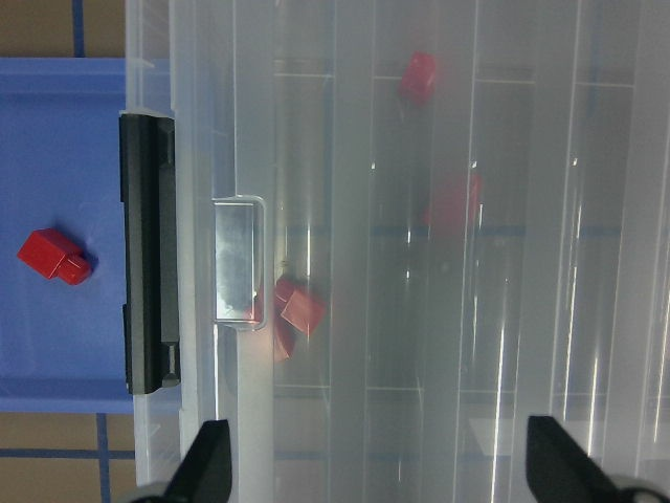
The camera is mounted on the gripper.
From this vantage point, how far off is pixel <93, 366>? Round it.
49 cm

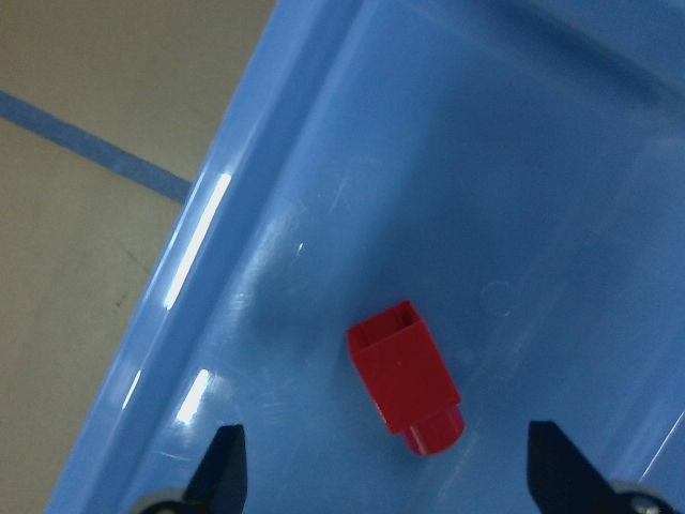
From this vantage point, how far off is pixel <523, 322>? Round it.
22 cm

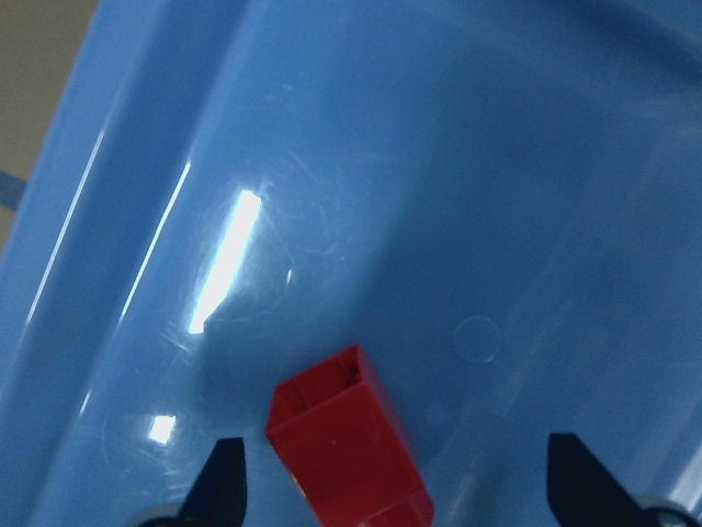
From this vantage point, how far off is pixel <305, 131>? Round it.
15 cm

